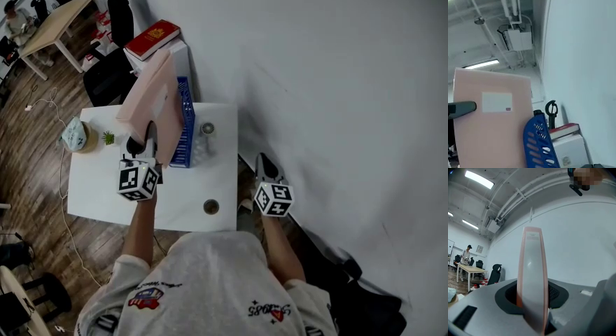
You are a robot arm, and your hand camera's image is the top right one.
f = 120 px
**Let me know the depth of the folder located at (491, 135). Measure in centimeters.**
The depth is 30.6 cm.

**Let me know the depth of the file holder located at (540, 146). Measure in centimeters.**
The depth is 38.0 cm.

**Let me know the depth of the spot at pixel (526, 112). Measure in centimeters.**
The depth is 40.2 cm.

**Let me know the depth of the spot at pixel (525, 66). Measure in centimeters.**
The depth is 585.2 cm.

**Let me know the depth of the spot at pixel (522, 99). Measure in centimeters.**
The depth is 41.2 cm.

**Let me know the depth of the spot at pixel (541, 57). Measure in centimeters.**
The depth is 356.9 cm.

